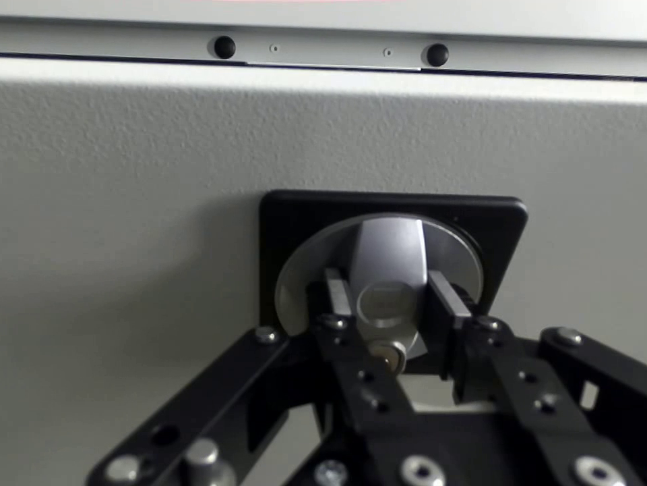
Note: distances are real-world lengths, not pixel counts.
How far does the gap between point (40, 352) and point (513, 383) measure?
0.19 m

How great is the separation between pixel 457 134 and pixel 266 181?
0.223 ft

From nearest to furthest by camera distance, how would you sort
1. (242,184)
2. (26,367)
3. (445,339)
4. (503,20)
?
(445,339) → (242,184) → (26,367) → (503,20)

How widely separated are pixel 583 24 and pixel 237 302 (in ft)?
1.09

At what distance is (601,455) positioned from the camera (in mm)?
76

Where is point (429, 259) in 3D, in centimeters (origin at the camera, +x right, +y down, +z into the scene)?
(3.8, 0.6, 16.8)

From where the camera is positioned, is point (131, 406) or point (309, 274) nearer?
point (309, 274)

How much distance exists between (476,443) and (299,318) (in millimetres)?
96

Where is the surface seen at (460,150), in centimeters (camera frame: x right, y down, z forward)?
(4.8, -3.2, 16.5)

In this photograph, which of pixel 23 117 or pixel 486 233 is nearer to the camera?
pixel 23 117

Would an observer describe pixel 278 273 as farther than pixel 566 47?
No

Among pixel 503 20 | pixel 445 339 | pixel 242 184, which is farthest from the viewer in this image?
pixel 503 20

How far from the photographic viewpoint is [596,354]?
117 millimetres

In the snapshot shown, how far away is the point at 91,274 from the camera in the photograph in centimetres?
17.6

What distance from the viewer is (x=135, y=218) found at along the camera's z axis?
166 millimetres

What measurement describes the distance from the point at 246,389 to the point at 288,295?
0.07 m

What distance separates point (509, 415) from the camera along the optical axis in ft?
0.30

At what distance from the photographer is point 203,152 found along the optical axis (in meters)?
0.16

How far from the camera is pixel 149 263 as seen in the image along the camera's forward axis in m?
0.18

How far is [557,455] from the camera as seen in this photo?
0.249ft

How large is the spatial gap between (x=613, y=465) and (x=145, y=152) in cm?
14.7

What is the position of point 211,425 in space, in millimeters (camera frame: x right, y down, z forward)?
(-21, 35, 87)

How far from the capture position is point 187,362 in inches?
7.96
